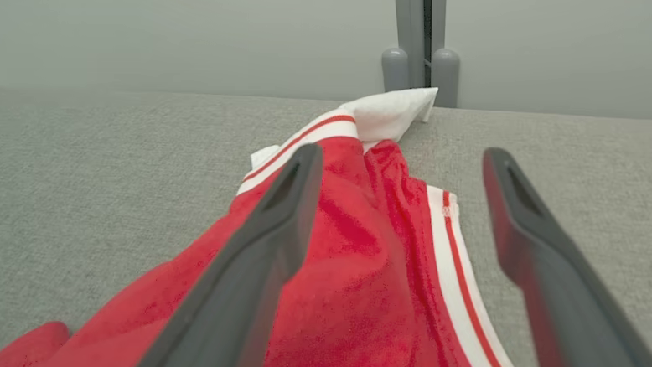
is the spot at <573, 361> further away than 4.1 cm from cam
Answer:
yes
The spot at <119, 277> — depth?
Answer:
about 22.9 cm
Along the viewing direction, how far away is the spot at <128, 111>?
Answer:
about 34.6 cm
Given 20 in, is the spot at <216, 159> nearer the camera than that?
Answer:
yes
